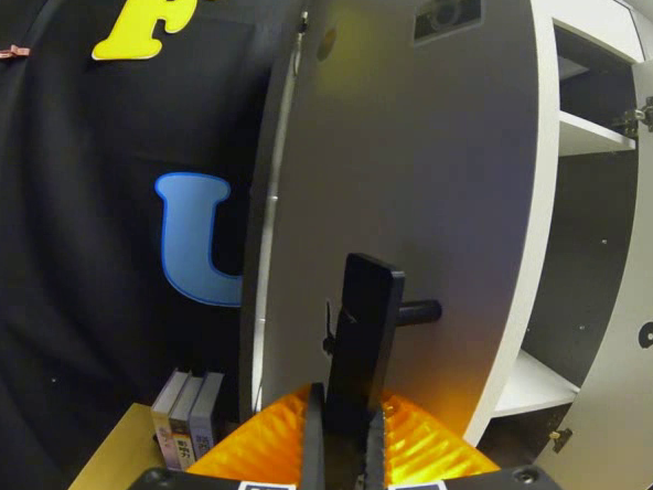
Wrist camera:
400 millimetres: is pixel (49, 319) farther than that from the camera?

yes

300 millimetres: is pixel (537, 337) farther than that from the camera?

yes

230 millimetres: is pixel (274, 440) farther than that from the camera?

no

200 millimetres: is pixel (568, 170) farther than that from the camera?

yes

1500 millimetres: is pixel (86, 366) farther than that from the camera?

no

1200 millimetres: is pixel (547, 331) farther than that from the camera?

no

